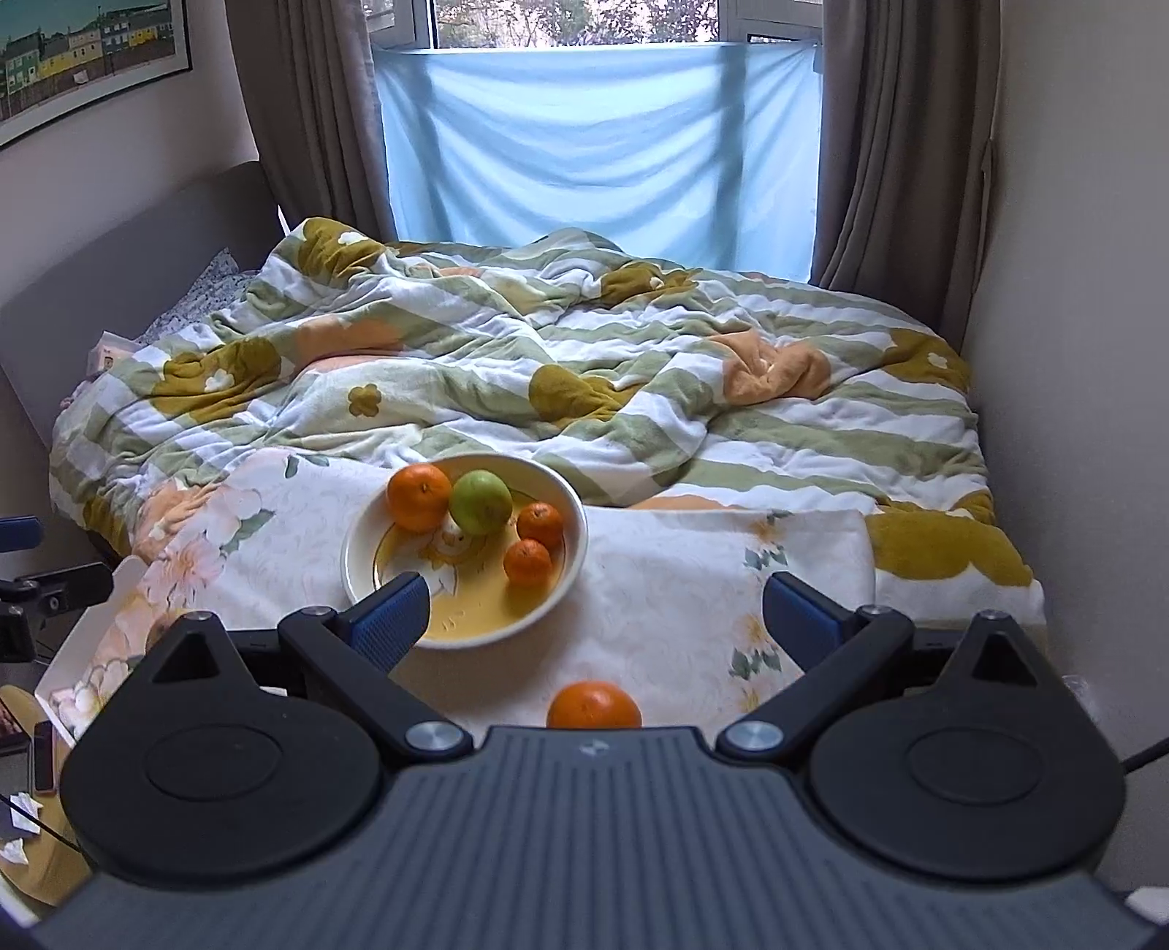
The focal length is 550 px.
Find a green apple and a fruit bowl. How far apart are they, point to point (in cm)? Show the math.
Green apple: at (481, 499), depth ≈ 42.0 cm
Fruit bowl: at (476, 608), depth ≈ 39.0 cm
Difference in the image plane ≈ 8.0 cm
Depth difference = 42.0 - 39.0 = 3.0 cm
Straight-line distance = √(difference in the image plane² + depth difference²) = √(8.0² + 3.0²) = 8.5 cm
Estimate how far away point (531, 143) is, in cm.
139.4
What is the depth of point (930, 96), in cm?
86.8
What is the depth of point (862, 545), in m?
0.404
